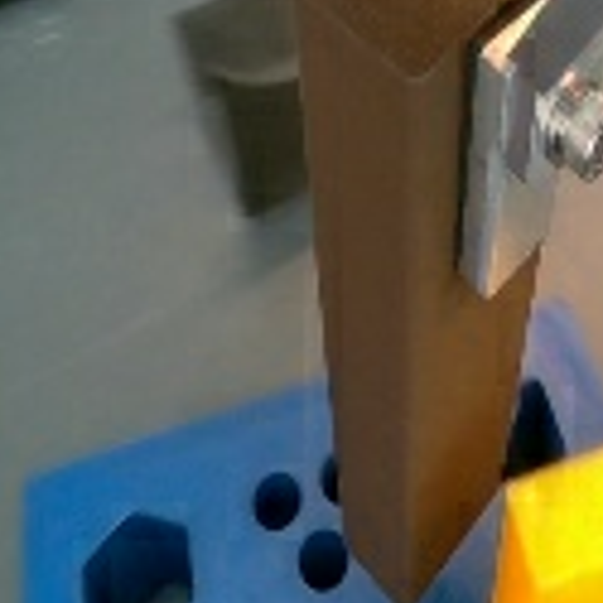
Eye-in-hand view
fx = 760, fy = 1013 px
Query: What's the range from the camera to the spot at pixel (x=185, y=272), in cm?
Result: Looks like 41.9 centimeters.
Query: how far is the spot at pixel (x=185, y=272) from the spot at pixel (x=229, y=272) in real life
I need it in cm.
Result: Estimated: 2.4 centimeters.
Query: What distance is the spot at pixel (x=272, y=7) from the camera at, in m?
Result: About 0.478 meters.
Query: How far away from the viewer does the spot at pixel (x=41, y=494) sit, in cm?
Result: The depth is 30.6 centimeters.
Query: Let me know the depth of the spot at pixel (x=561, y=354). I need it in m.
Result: Roughly 0.302 meters.
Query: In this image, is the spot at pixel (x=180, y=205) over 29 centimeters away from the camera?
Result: yes
